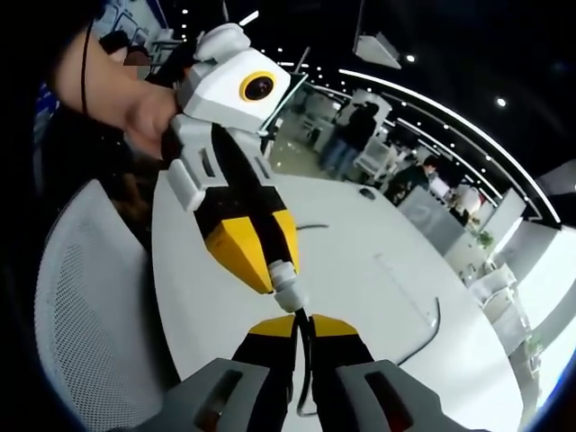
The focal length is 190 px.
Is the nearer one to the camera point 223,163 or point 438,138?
point 223,163

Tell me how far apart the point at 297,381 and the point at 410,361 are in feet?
0.934

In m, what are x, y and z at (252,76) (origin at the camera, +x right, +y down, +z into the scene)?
(-0.030, -0.100, 0.098)

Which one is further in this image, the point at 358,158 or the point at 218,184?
the point at 358,158

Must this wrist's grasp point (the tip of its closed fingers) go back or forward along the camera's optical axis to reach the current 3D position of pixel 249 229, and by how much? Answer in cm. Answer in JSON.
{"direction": "back", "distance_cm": 2.0}

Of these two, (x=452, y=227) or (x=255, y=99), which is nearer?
(x=255, y=99)

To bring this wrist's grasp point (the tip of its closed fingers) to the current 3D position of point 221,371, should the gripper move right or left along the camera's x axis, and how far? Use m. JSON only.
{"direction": "left", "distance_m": 0.030}

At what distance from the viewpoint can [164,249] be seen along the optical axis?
0.295 metres

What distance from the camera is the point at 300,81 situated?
1.572 ft

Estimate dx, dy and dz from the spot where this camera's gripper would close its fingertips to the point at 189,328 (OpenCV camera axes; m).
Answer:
(-0.164, 0.094, 0.094)

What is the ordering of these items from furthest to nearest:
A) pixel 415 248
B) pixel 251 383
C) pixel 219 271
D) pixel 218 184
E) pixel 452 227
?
pixel 452 227
pixel 415 248
pixel 219 271
pixel 218 184
pixel 251 383

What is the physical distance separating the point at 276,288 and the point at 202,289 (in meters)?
0.236

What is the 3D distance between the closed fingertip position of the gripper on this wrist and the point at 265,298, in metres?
0.216

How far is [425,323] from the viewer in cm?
40.6

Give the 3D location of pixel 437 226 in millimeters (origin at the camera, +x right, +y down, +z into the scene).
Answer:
(834, 15, 905)

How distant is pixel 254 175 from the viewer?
0.131m

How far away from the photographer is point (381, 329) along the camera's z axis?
35.0 centimetres

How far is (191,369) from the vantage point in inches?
6.81

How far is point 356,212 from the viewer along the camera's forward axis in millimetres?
758

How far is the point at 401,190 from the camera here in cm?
227.1

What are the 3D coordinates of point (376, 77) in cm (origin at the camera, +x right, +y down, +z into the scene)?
(189.6, -347.8, 324.4)

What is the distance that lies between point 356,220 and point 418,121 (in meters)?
5.324

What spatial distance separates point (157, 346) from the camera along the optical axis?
7.09 inches

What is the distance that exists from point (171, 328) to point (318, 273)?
1.046ft

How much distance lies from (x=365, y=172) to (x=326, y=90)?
3.574 m

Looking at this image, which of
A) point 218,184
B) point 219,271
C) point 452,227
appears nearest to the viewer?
point 218,184

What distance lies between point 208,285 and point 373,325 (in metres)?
0.348
